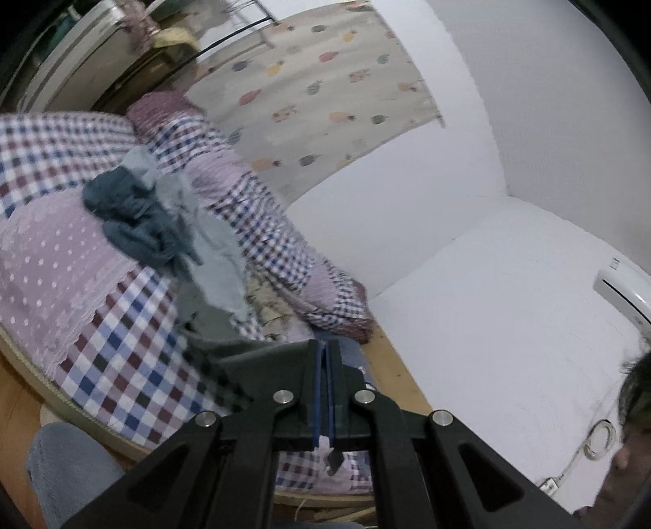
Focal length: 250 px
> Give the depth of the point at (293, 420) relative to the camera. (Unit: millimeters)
Estimated at 73 millimeters.
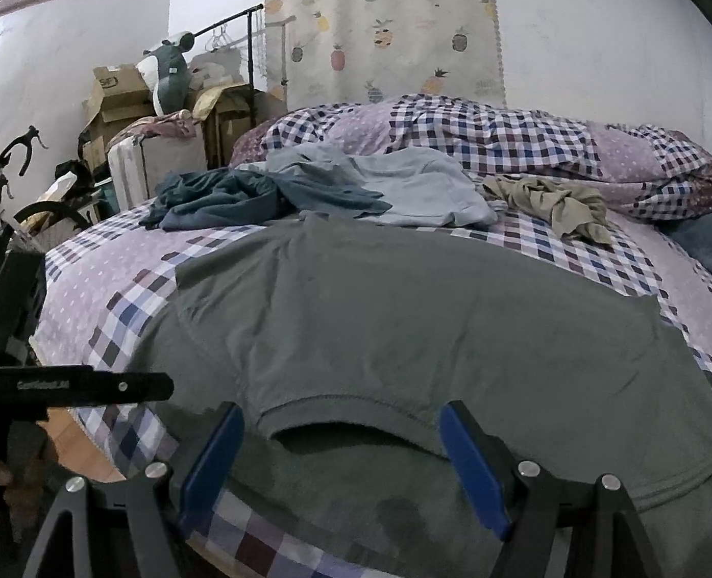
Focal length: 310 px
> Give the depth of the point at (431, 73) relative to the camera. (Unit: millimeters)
Estimated at 1137 millimeters.
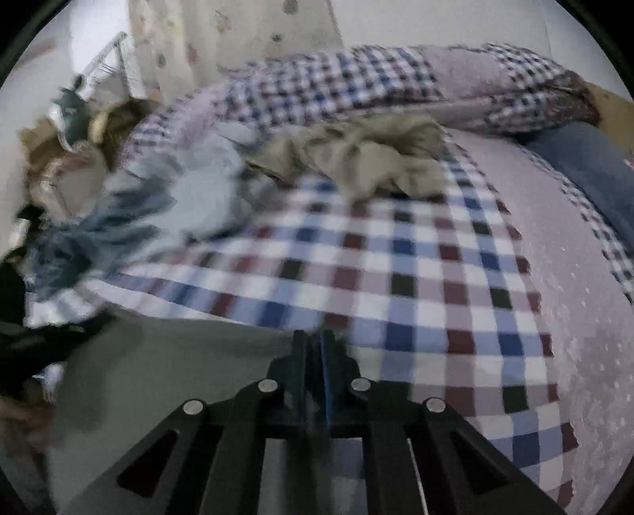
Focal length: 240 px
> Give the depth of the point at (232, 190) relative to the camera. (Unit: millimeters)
Estimated at 284 millimeters.
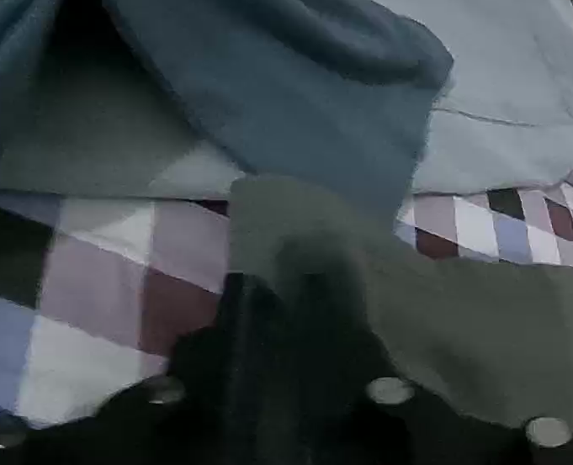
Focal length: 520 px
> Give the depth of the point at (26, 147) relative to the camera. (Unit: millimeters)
Estimated at 114 millimeters.
